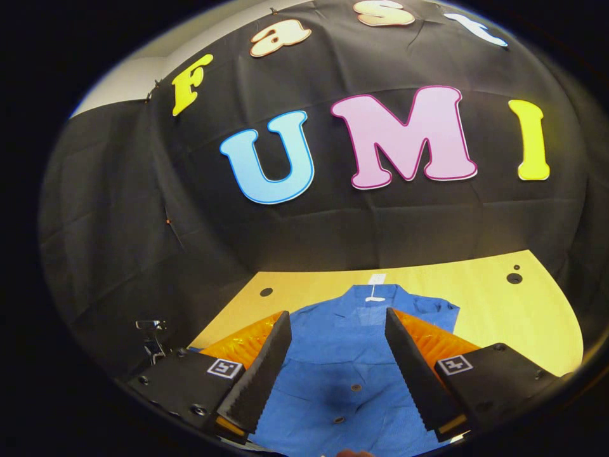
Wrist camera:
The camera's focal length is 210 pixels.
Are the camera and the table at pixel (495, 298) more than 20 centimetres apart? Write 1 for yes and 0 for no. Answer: 1
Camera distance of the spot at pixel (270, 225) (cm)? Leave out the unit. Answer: 74
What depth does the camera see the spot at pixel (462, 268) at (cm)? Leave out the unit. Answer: 49
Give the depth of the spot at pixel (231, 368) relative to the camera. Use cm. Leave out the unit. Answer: 7
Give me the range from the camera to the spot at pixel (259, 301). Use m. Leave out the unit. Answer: 0.68
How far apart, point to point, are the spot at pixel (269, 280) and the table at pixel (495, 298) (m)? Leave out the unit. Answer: 0.80
